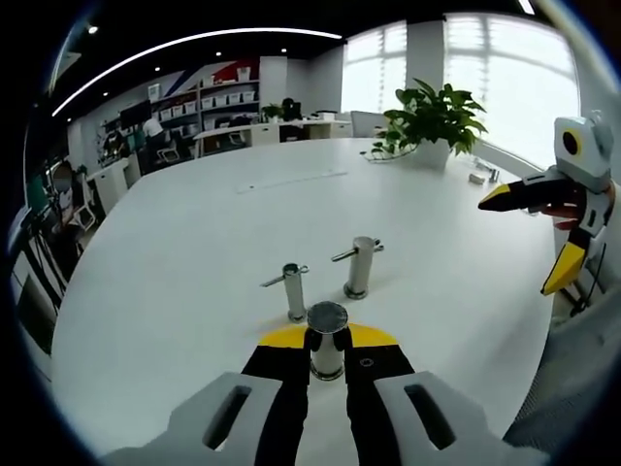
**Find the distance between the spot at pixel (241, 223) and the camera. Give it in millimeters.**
317 mm

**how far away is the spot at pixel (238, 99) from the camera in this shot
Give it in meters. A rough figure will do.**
4.06 m

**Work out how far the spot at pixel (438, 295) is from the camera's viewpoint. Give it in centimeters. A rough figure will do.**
20 cm

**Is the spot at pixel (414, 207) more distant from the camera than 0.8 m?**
no

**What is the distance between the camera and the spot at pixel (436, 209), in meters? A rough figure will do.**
0.39 m

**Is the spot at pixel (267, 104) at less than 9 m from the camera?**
yes

